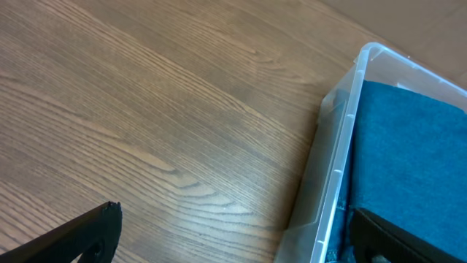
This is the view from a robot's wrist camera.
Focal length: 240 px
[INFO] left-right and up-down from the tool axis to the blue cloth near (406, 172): Right: 22.0cm; down: 10.7cm
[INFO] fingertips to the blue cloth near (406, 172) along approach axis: 17.7cm
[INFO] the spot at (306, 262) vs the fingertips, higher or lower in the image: Lower
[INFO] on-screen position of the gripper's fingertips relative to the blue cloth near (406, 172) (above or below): Below
